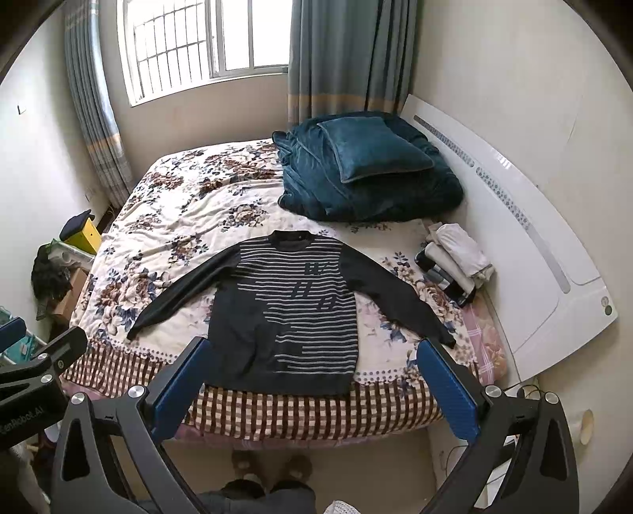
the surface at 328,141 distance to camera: 1082 mm
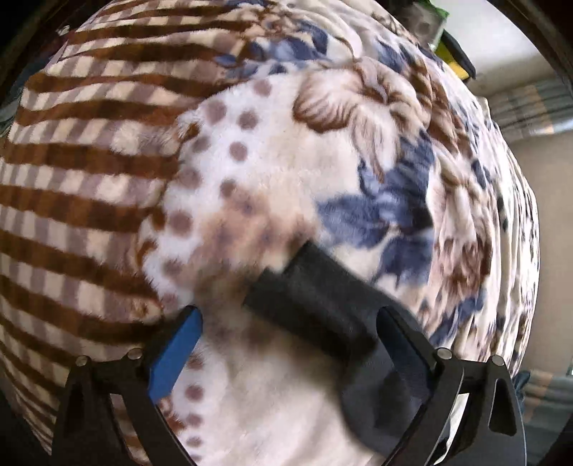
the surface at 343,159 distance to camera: 119 mm
